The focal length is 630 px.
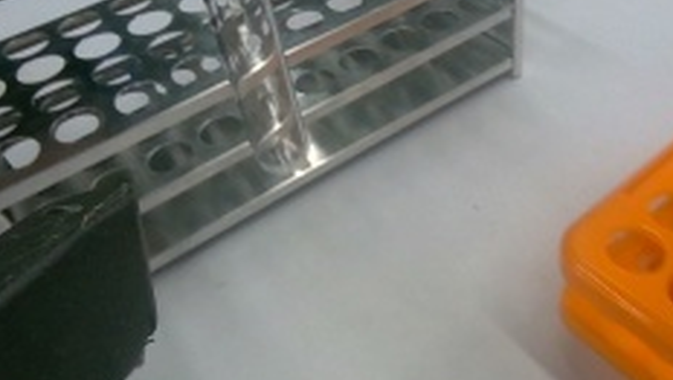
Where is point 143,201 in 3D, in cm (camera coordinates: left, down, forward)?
(7.2, 0.5, 24.9)

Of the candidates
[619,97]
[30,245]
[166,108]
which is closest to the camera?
[30,245]

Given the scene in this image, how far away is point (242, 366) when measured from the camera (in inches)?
9.34

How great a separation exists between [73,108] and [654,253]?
207 millimetres

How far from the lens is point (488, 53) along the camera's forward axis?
31.7 cm

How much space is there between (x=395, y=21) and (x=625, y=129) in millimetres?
121

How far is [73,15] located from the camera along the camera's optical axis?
29.0 cm

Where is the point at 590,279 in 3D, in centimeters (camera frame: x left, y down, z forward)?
(-7.7, 2.7, 18.2)

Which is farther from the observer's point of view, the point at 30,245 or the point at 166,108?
the point at 166,108

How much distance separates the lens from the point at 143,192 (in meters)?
0.250

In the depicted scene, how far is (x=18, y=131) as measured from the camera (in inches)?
9.37

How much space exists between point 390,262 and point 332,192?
0.050m

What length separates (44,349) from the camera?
0.223 feet

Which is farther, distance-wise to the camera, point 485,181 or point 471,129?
point 471,129

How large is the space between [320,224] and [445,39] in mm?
103

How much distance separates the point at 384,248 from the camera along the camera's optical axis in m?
0.264

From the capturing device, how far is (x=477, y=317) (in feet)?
0.763
